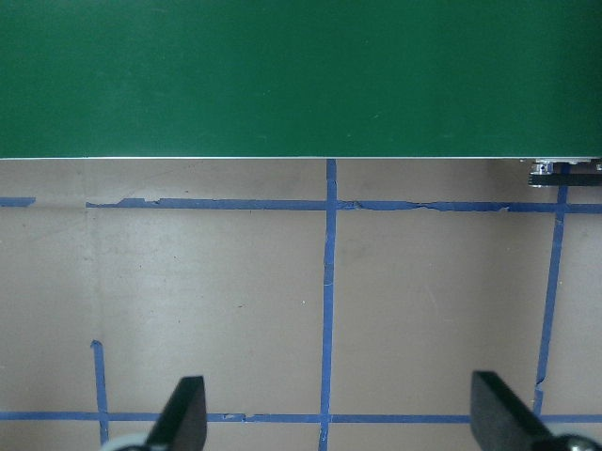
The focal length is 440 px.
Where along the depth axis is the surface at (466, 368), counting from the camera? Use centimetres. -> 47.8 cm
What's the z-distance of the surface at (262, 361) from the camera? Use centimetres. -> 47.5 cm
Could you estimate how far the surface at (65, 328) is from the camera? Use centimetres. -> 46.7 cm
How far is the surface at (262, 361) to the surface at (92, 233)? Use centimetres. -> 22.4 cm
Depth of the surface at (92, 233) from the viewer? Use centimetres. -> 45.1 cm
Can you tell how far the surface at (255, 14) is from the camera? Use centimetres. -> 35.2 cm
